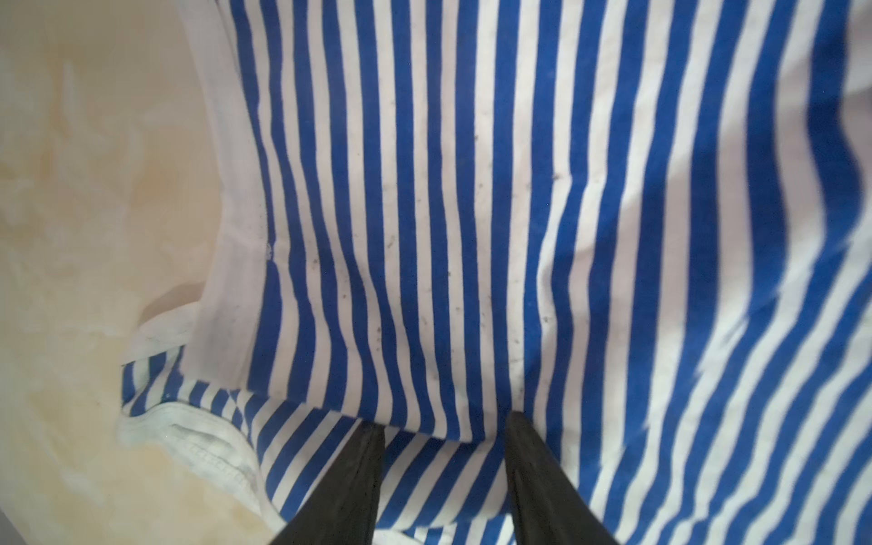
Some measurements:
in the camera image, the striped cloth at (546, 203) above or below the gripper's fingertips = above
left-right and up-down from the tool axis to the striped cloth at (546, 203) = right: 2.9 cm, up: 6.4 cm
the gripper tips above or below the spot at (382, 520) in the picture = above
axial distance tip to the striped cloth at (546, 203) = 1.7 cm
